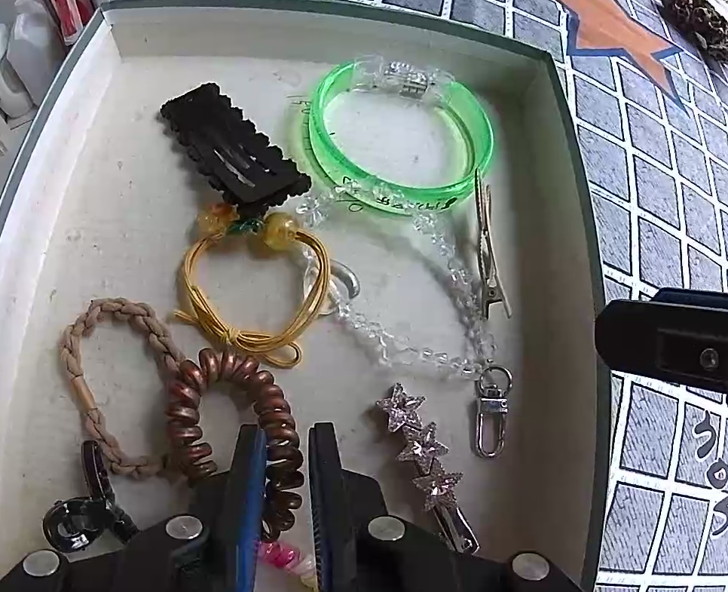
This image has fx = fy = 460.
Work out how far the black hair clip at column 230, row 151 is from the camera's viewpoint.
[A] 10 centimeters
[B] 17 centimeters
B

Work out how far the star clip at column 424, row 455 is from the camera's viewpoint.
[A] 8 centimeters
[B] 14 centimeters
B

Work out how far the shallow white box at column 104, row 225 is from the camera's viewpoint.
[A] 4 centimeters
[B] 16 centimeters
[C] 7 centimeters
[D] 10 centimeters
B

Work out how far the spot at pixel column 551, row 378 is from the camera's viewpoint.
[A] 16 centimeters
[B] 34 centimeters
A

